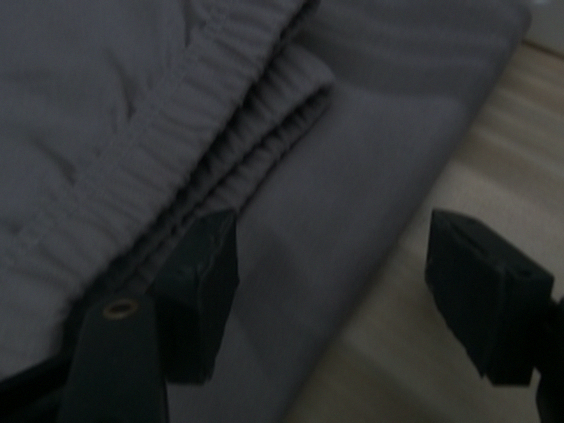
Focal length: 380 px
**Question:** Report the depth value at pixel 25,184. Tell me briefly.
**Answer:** 0.118 meters.

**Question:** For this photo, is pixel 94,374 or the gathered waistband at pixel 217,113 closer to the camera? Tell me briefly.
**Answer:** Should be pixel 94,374.

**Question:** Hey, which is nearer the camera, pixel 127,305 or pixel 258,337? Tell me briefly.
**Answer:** Going with pixel 127,305.

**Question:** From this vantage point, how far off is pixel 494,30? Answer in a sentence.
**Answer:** It's about 0.111 meters away.

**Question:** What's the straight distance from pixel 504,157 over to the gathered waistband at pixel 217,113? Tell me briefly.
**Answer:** Straight line: 0.090 meters.

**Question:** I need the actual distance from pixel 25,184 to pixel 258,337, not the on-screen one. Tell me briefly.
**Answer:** 0.084 meters or so.

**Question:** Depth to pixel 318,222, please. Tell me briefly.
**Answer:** Approximately 0.117 meters.

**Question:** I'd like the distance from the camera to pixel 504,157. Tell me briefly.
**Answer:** Depth: 0.118 meters.

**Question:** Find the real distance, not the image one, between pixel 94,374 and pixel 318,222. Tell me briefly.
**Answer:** About 0.077 meters apart.

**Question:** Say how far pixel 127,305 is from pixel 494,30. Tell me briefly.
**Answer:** Best guess: 0.123 meters.

